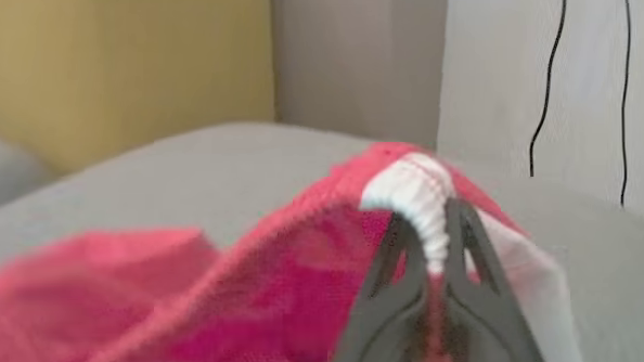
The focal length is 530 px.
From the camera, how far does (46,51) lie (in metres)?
0.654

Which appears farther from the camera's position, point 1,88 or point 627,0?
point 627,0

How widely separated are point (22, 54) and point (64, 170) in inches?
5.52

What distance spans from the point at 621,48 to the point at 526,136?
0.784ft

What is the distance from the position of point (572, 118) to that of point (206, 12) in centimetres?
64.6

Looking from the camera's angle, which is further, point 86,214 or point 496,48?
point 496,48

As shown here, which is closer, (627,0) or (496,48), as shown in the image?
(627,0)

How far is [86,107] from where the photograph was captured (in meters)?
0.668

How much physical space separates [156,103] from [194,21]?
11.4 centimetres

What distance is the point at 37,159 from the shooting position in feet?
2.142

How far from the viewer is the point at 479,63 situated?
97.6cm

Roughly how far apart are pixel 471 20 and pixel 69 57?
2.136ft

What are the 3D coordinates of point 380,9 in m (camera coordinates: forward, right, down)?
(0.772, 0.086, -0.252)

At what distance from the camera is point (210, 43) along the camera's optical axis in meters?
0.733

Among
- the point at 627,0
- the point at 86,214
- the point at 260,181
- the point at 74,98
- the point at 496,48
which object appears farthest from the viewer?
the point at 496,48

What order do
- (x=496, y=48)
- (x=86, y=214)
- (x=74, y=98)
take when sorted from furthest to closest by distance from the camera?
(x=496, y=48) > (x=74, y=98) > (x=86, y=214)

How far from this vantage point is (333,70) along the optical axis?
33.48 inches

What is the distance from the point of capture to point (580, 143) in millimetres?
921

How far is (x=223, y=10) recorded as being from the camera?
73.9cm

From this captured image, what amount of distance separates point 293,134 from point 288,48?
1.104 ft

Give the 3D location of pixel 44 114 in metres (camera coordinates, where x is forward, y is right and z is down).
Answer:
(0.691, -0.319, -0.079)

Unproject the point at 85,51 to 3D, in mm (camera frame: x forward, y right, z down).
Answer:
(639, -255, -143)

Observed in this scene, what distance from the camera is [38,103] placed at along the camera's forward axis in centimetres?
69.0
